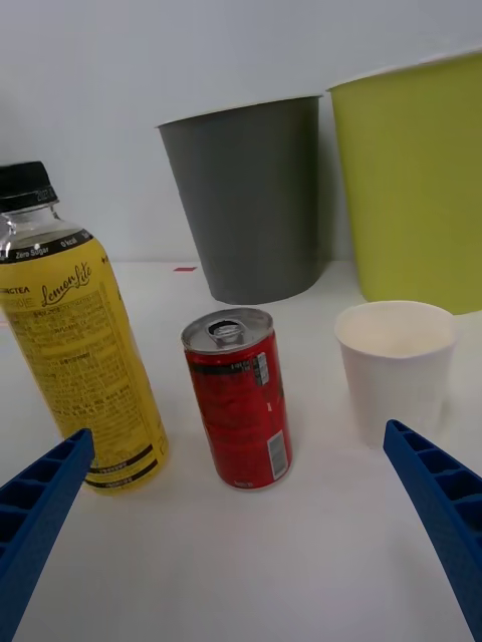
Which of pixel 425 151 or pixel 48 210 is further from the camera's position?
pixel 425 151

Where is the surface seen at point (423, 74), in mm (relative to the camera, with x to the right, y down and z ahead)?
(142, -191, 301)

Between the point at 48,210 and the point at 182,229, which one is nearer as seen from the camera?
the point at 48,210

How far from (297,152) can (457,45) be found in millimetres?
202

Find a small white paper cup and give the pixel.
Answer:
[395,371]

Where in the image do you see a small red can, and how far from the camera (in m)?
(239, 398), 0.211 m

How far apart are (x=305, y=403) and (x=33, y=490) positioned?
0.760 feet

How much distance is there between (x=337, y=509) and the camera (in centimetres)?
22.5

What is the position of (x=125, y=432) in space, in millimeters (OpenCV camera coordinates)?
(-71, 69, 243)

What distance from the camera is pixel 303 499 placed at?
23.5 cm

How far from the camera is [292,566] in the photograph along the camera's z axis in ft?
0.66

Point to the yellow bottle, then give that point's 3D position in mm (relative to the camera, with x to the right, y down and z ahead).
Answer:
(78, 368), at (-88, 26, 215)

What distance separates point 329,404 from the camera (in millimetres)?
308

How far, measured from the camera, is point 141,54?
2.019ft

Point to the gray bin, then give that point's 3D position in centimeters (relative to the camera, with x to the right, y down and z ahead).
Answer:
(252, 200), at (1.5, -13.7, 44.3)

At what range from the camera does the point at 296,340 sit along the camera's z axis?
0.41 m

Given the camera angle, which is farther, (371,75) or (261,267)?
(261,267)

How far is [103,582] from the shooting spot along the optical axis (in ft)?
0.69

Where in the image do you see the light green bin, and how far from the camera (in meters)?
[414, 179], 0.348 meters

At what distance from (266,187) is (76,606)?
396 mm

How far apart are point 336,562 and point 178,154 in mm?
418

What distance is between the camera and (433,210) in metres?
0.36
